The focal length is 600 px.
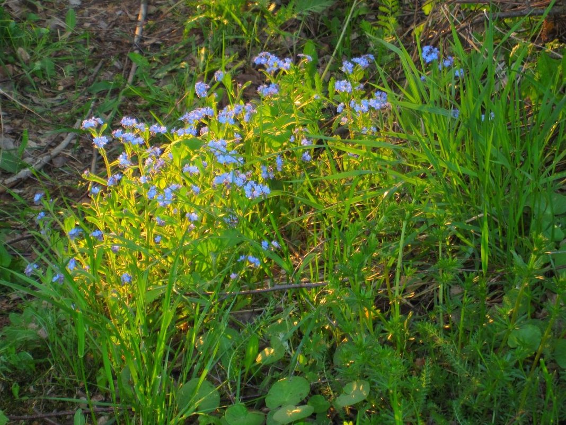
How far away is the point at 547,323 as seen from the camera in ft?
5.77

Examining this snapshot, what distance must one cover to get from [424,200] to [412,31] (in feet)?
5.49

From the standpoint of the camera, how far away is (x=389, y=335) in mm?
1911

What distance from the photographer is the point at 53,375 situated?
215cm

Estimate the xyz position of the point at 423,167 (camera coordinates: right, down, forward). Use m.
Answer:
(0.54, -0.17, 2.34)

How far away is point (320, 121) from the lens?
3.22 metres

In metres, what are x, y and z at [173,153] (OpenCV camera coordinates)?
(-0.44, -0.24, 2.44)

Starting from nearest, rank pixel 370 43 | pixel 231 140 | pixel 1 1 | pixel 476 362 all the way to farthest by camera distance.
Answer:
1. pixel 476 362
2. pixel 231 140
3. pixel 370 43
4. pixel 1 1

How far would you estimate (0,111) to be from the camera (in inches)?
134

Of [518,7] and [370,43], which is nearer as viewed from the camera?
[518,7]

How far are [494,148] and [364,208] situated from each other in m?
0.63

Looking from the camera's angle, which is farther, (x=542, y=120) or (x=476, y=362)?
(x=542, y=120)

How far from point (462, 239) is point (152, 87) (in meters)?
2.64

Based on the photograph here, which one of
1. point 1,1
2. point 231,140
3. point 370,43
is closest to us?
point 231,140

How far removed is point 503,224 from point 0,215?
2475 mm

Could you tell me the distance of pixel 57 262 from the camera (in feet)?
7.06

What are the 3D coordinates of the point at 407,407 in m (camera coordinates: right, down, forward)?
(0.32, 0.50, 1.56)

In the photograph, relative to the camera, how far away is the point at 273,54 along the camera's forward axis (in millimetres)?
3977

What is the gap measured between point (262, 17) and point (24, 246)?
2272 millimetres

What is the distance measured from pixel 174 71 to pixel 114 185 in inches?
69.1

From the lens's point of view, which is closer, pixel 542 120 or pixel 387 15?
pixel 542 120

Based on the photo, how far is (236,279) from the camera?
217 centimetres

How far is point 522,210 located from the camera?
197 cm
